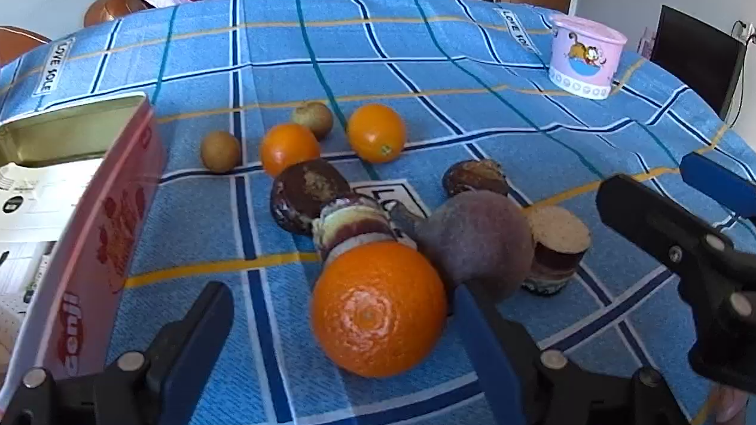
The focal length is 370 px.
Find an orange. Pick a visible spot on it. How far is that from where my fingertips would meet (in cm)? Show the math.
Where the fingertips would meet: at (342, 287), depth ≈ 13.1 cm
Orange: at (378, 307), depth ≈ 10.7 cm
Forward = object depth − fingertip depth = 10.7 − 13.1 = -2.4 cm
Right of the fingertips ≈ 1.1 cm
Down from the fingertips ≈ 0.0 cm
Straight-line distance = √(forward² + right² + down²) = √((-2.4)² + 1.1² + 0.0²) = 2.6 cm
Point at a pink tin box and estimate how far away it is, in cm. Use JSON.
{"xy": [72, 307], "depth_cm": 10.4}
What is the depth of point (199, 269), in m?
0.155
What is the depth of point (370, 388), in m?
0.116
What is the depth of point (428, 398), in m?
0.112
